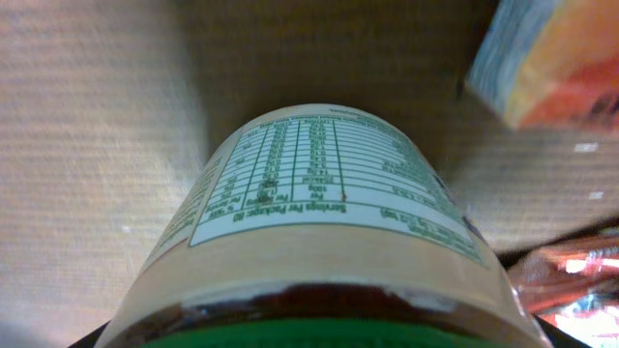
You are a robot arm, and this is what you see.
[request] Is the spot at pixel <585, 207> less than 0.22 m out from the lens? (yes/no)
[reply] Yes
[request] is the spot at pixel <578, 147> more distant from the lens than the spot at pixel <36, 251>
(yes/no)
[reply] No
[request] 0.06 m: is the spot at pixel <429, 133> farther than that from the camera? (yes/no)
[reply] Yes
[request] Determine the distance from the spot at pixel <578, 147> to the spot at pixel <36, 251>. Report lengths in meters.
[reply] Roughly 0.192 m in a straight line.
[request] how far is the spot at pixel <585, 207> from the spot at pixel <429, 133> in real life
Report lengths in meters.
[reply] That's roughly 0.054 m.
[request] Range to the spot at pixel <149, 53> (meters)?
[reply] The spot at pixel <149, 53> sits about 0.079 m away.
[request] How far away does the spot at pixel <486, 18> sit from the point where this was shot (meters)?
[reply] Maybe 0.069 m.
